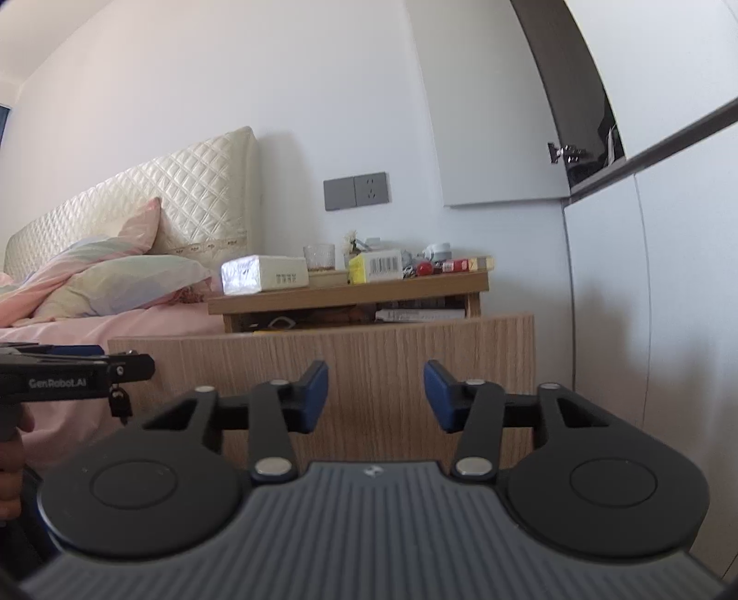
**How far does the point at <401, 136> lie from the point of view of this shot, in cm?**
approximately 85.7 centimetres

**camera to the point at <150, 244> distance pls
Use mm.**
approximately 820 millimetres

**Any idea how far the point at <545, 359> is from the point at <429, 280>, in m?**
approximately 0.586 metres

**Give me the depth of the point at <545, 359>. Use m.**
approximately 0.802 metres

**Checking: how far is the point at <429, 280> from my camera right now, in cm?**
approximately 40.2 centimetres

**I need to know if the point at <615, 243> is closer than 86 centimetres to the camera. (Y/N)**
Y

